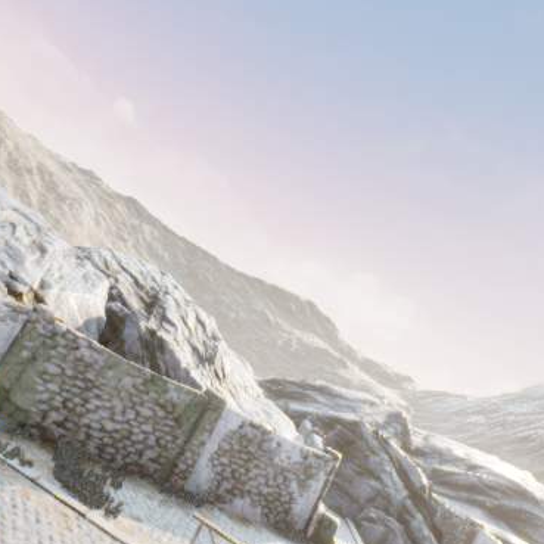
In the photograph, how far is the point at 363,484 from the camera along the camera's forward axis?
2697 cm

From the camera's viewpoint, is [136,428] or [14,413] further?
[136,428]

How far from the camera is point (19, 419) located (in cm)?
1321

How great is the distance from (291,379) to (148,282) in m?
18.6

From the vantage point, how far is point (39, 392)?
527 inches

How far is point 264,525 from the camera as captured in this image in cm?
1777

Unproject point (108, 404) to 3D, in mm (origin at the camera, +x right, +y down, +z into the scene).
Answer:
(-4988, 3925, 14450)

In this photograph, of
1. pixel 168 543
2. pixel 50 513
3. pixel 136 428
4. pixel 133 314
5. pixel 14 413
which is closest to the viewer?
pixel 50 513

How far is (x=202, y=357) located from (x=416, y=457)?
21132 mm

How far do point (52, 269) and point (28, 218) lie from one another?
410 cm

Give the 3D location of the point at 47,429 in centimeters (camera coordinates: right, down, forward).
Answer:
(-644, 443, 1363)

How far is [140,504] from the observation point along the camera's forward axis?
13439 mm

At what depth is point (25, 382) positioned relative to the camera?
1316 cm

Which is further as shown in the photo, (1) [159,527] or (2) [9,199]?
(2) [9,199]

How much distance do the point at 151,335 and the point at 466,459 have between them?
2971cm

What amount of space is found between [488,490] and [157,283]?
88.2 feet

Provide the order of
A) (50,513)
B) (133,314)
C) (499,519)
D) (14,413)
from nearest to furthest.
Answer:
(50,513), (14,413), (133,314), (499,519)

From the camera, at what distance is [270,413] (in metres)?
27.4

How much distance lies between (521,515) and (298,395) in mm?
16249

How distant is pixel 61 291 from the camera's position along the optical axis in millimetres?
15392

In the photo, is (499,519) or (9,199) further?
(499,519)

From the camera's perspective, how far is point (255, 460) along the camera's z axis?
17.4 metres

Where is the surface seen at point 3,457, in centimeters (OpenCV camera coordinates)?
(-639, 434, 1132)
